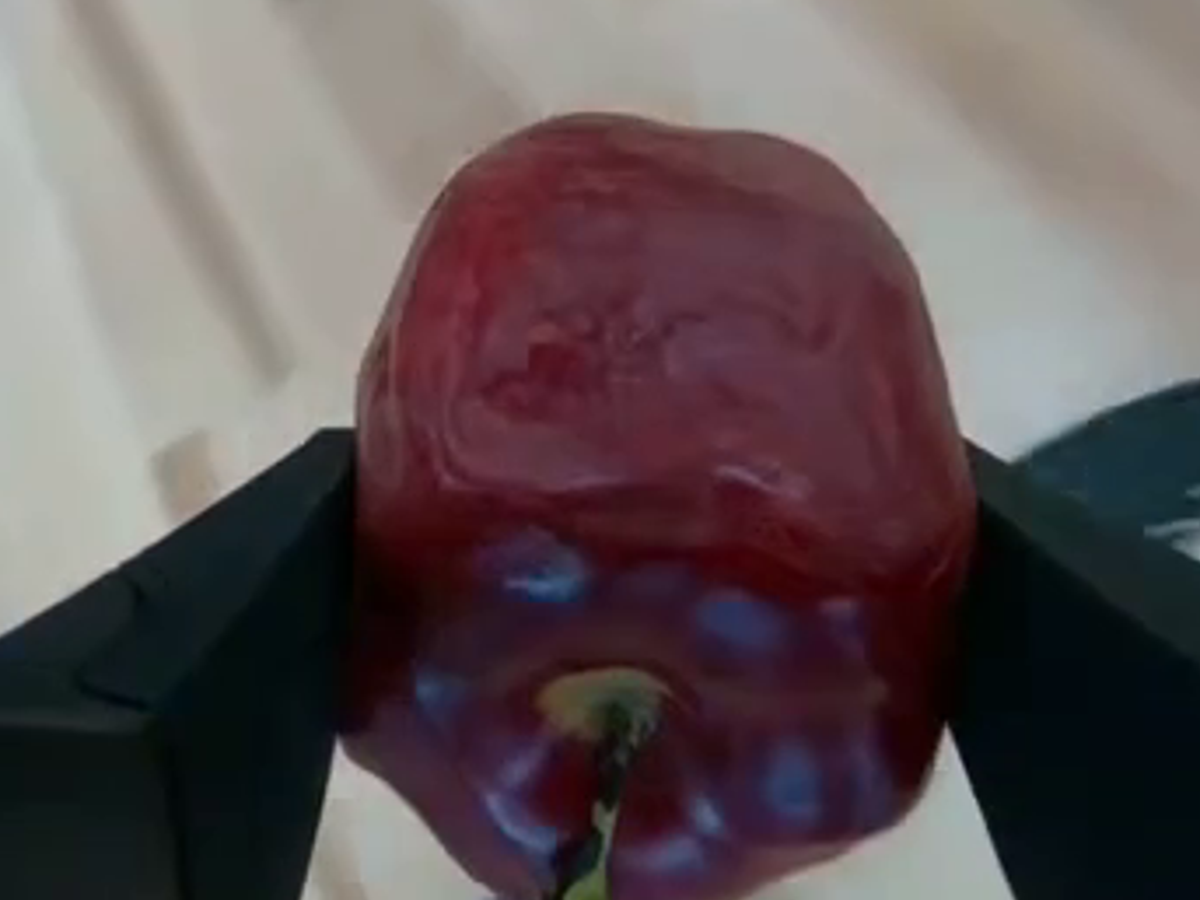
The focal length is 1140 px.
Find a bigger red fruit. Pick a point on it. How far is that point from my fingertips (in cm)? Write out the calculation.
Where the fingertips would meet: pixel (638, 484), depth ≈ 10.9 cm
Bigger red fruit: pixel (662, 488), depth ≈ 8.0 cm
Forward = object depth - fingertip depth = 8.0 - 10.9 = -2.9 cm
Right of the fingertips ≈ -0.1 cm
Down from the fingertips ≈ -0.5 cm
Total distance = √(forward² + right² + down²) = √((-2.9)² + (-0.1)² + (-0.5)²) = 2.9 cm
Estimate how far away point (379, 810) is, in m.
0.233
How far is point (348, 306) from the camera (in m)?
0.296
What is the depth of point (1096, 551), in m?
0.079
